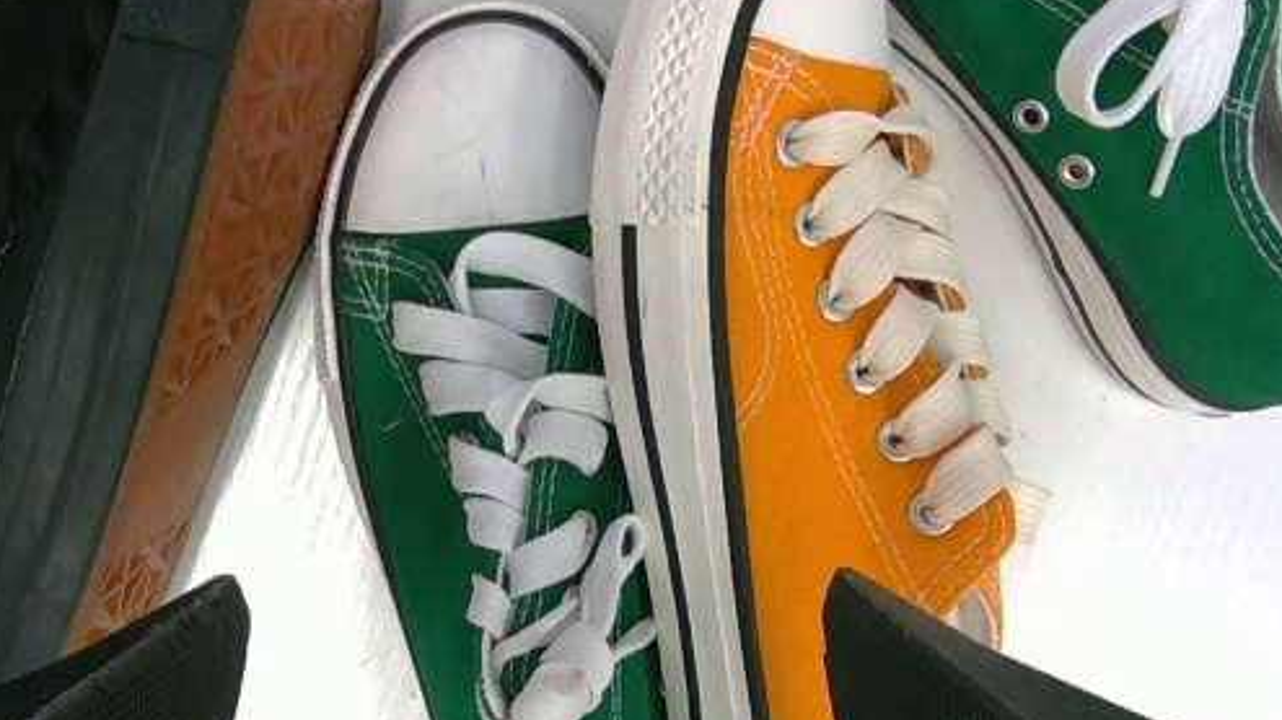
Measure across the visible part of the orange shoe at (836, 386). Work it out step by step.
True size ≈ 8.3 cm
Edges: (616, 425), (986, 360)
Size in pixels = sqrt((986 - 616)^2 + (425 - 360)^2) = 376 px
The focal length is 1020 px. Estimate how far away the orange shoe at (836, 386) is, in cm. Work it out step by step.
Depth = focal length * true size / size in pixels = 1020 * 8.3 / 376 = 22.5 cm
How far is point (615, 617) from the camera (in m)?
0.231
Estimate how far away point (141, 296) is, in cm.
19.2
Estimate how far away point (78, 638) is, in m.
0.221
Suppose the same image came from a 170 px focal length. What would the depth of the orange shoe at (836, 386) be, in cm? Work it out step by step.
Depth = focal length * true size / size in pixels = 170 * 8.3 / 376 = 3.8 cm
